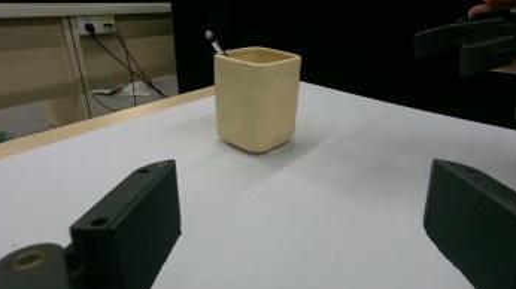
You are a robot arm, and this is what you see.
> Along the camera's left-right direction, which way would the wall socket have to move to get closer to the cup: right or left?
Right.
> Would a stick that only spans the distance from the camera to the wall socket be long enough to touch the cup from the camera?
Yes.
> To touch the wall socket and then the cup, should the gripper travel to the right or left?
Right.
> Dragging both straight at the camera, does the wall socket reach it before the cup?
No.
> If this picture were rotated 90 degrees clockwise, which of the cup or the wall socket would be further left?
The cup.
> If y grows downward from the top of the photo, does the cup have a bigger y than the wall socket?
Yes.
